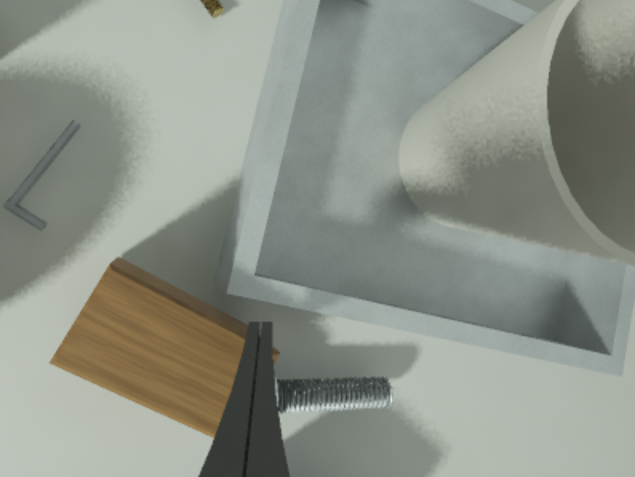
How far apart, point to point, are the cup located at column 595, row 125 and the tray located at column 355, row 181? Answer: 90 mm
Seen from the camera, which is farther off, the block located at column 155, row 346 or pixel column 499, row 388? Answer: pixel column 499, row 388
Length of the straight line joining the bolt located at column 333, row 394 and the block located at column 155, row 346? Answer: 74 mm
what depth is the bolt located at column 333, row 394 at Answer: 177 mm
